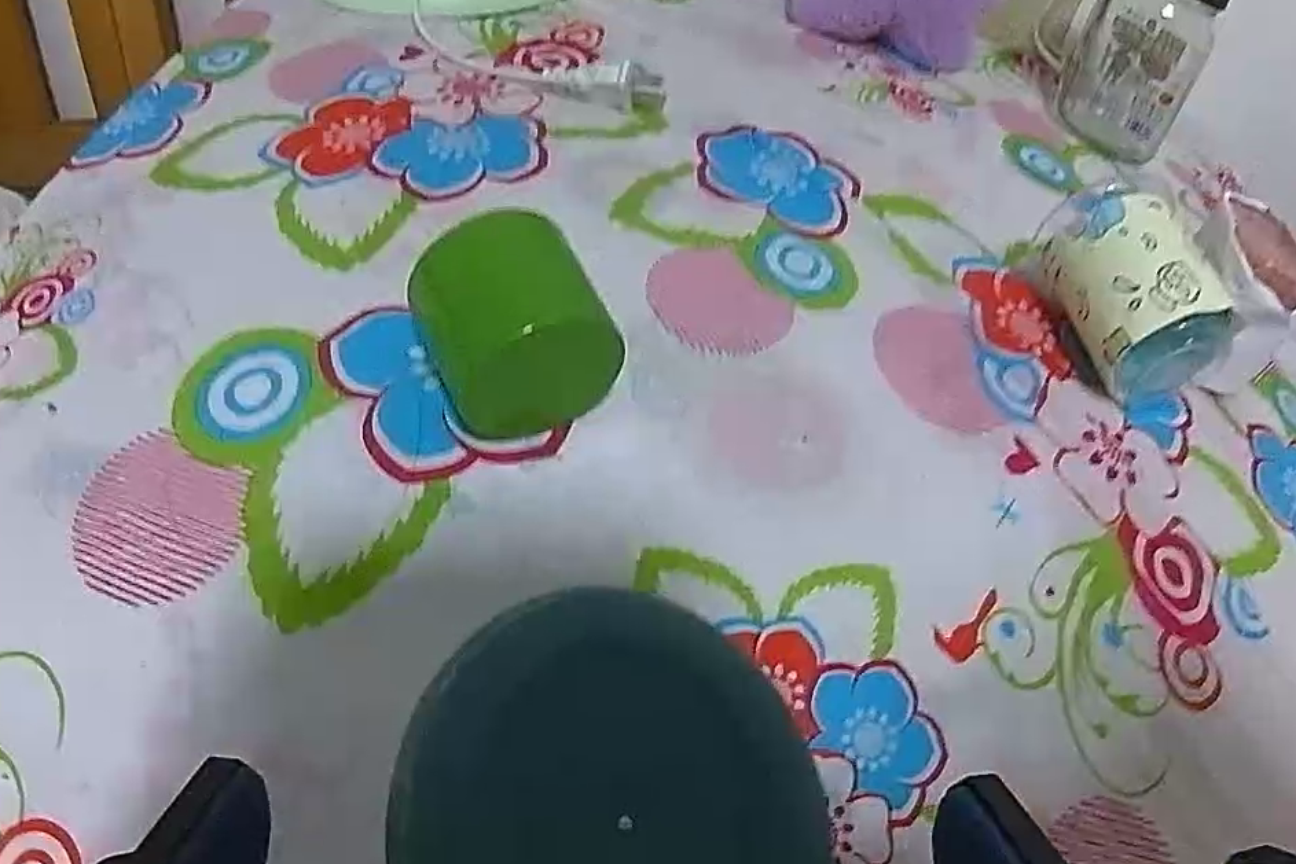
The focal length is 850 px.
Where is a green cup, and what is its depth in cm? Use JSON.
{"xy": [514, 338], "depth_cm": 21.1}
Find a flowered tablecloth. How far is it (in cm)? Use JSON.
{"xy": [367, 675], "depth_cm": 20.5}
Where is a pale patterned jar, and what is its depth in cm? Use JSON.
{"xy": [1137, 297], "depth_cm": 25.7}
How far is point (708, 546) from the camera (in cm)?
23.5
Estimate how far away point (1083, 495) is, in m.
0.264
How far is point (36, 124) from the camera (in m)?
0.613
